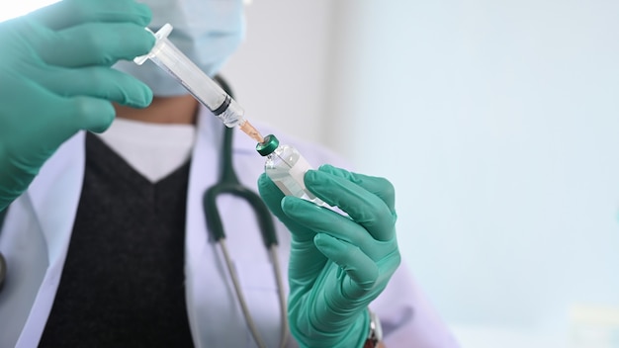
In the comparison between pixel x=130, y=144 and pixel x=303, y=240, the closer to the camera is pixel x=303, y=240.
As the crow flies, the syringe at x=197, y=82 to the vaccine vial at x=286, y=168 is 7.5 centimetres.
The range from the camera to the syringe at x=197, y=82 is 58.6 centimetres.
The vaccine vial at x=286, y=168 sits 57.3 centimetres from the camera.
